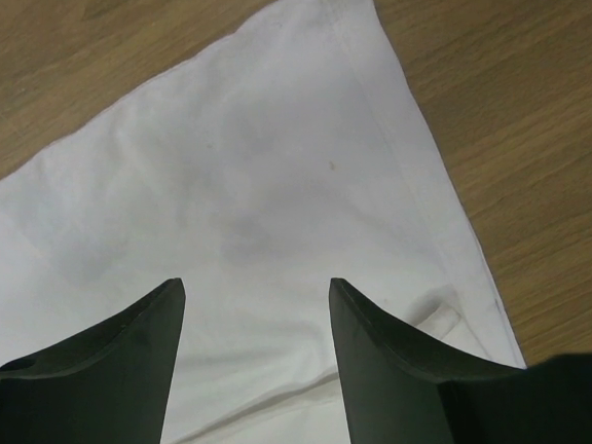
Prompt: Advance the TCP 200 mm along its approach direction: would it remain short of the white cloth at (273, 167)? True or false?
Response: False.

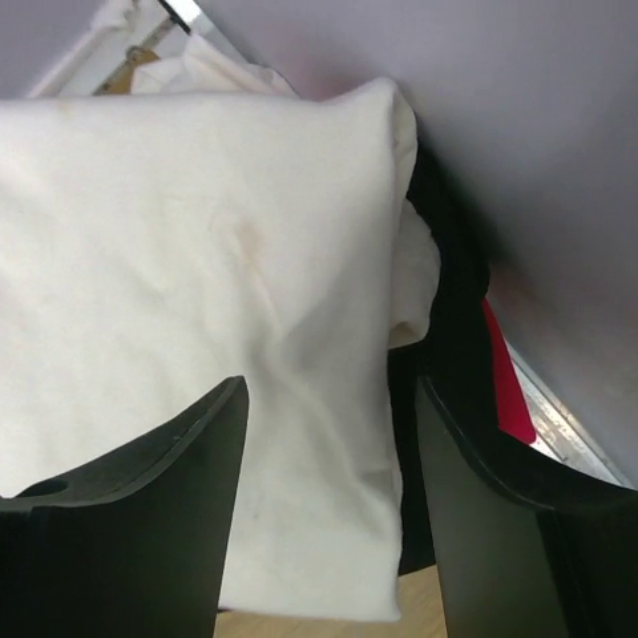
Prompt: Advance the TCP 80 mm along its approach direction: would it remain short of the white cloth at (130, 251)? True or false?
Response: False.

